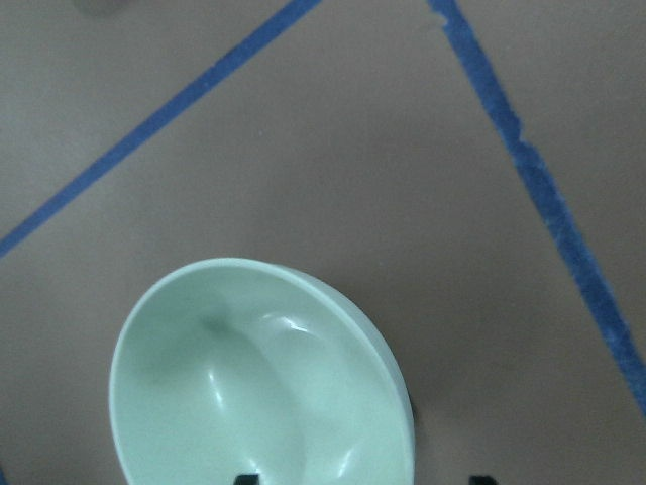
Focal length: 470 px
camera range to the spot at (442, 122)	19.4 cm
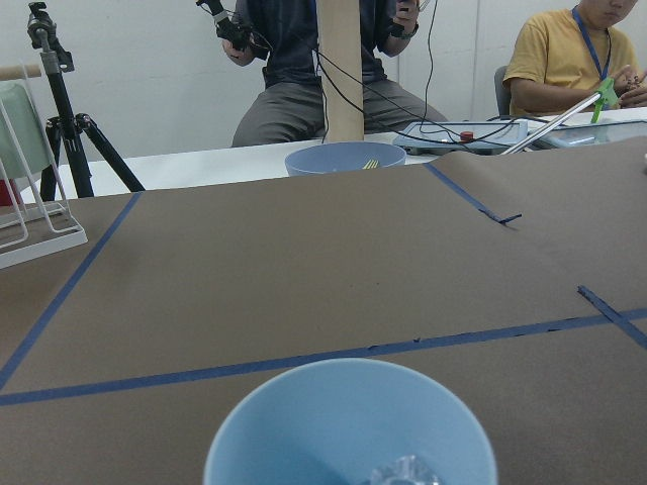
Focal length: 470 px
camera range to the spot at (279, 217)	51.9 cm
